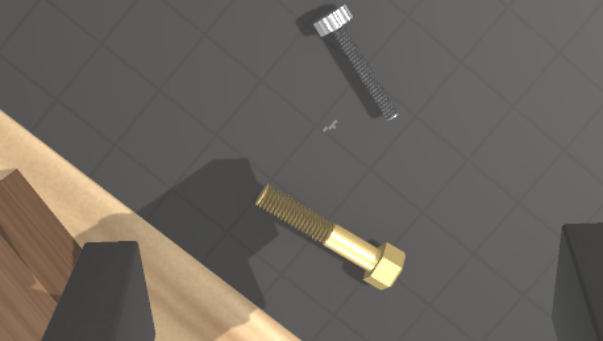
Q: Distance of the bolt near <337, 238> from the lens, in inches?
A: about 7.7in
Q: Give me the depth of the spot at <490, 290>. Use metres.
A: about 0.206m
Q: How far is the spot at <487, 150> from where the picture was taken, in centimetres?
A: about 20.0cm
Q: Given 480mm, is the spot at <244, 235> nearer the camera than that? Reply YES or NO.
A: YES
